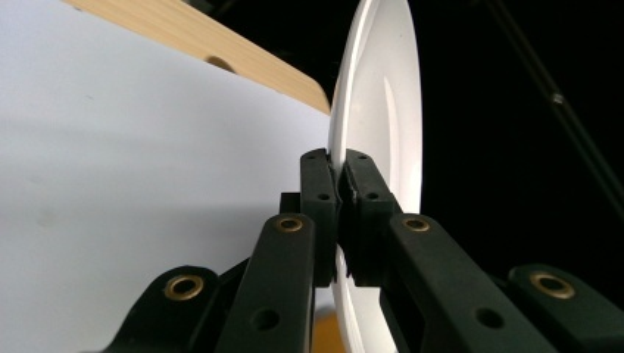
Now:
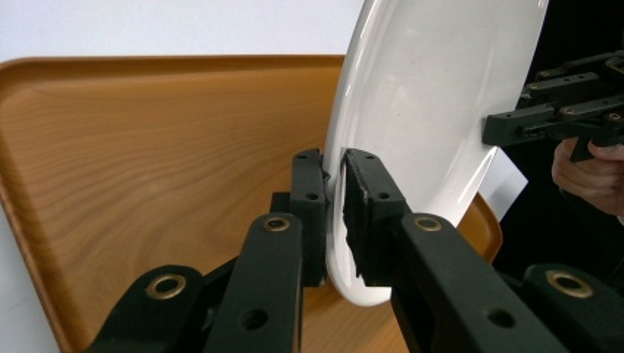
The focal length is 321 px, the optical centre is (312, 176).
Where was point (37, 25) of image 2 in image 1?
out of view
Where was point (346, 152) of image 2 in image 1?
moved
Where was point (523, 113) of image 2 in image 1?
out of view
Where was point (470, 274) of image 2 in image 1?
on the gripper
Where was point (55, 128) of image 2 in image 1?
out of view
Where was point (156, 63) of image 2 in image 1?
out of view
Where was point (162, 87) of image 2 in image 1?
out of view
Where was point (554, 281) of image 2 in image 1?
on the gripper
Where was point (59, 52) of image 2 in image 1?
out of view
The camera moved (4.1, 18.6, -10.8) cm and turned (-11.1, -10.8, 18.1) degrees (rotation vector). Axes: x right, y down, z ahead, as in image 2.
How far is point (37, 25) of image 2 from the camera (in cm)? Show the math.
Same point in image 1: out of view, so can't triangulate
Estimated depth ~ 19.2 cm
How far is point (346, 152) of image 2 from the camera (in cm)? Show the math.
Same point in image 1: it moved, so can't triangulate
Estimated depth ~ 11.0 cm
